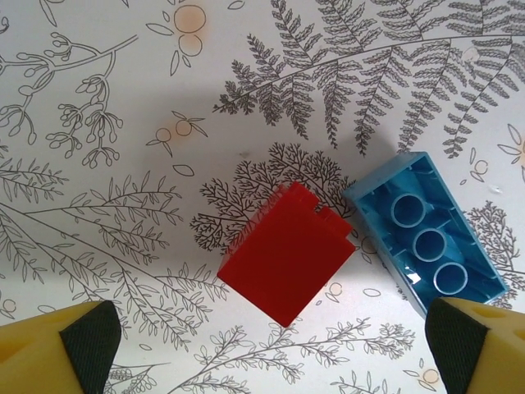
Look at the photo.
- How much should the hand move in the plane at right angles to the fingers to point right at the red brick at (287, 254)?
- right 6 mm, then up 7 mm
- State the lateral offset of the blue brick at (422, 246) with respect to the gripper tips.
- right 60 mm
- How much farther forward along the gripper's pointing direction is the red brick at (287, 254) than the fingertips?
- about 19 mm
